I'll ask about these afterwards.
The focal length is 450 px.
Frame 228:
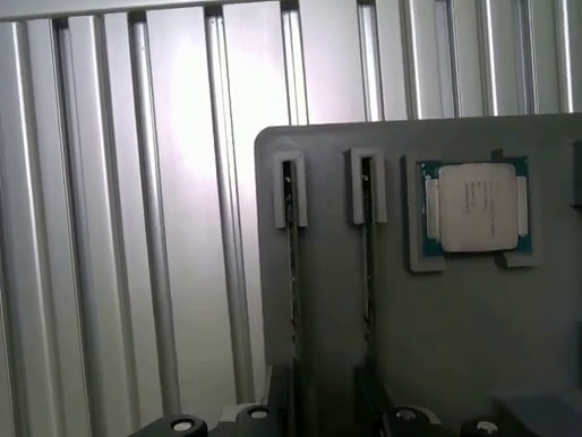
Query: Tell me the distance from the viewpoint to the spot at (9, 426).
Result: roughly 234 millimeters
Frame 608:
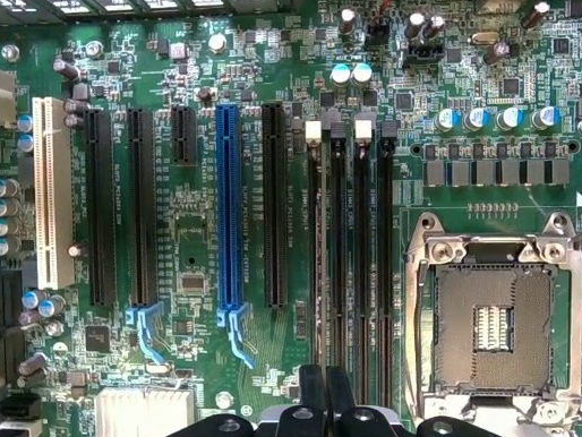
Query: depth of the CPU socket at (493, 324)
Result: roughly 198 millimeters
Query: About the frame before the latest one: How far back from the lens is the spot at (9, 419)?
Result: roughly 234 millimeters
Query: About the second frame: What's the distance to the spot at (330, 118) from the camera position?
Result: roughly 199 millimeters
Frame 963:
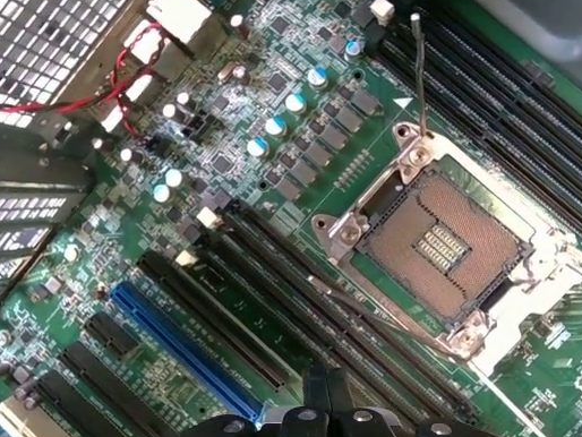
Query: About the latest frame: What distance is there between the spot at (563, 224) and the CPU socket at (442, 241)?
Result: roughly 53 millimeters
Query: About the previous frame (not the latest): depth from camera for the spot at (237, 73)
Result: roughly 202 millimeters
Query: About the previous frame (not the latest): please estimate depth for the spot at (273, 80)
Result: roughly 201 millimeters
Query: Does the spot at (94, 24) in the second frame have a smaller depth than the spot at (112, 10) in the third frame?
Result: no
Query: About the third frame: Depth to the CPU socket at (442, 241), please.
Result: roughly 203 millimeters
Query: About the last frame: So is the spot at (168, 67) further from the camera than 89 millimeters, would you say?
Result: yes
